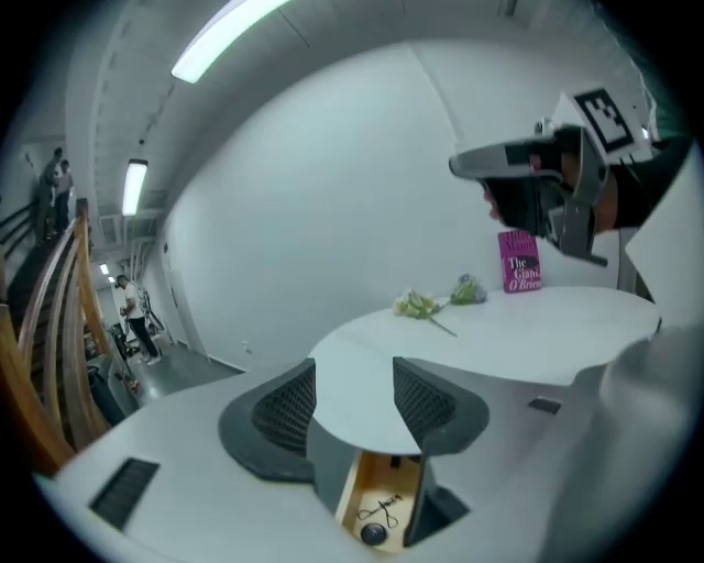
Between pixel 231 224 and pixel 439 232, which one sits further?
pixel 231 224

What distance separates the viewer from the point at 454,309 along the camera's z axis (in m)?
0.536

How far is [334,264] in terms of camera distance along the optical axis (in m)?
0.822

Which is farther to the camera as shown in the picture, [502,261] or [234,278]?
[234,278]

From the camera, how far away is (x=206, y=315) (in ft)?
4.946

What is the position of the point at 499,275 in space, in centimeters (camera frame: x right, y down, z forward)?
(62.7, -1.8, 56.5)

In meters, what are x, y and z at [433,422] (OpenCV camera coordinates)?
(0.035, 0.062, 0.054)

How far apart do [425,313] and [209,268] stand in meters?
1.790

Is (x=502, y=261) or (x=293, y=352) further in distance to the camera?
(x=293, y=352)

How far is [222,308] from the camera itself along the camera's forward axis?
131.9cm

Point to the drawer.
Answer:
[363, 489]

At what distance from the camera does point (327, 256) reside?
82.8 cm

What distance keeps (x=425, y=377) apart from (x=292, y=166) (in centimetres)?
104.6

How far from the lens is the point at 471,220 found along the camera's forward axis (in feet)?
1.862

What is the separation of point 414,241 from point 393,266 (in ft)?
0.469

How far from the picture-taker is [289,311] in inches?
39.62

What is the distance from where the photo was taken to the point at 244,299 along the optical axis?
115.4cm

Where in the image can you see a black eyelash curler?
[382,510]

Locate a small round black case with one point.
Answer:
[373, 533]

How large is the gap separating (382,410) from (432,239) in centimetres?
63.2
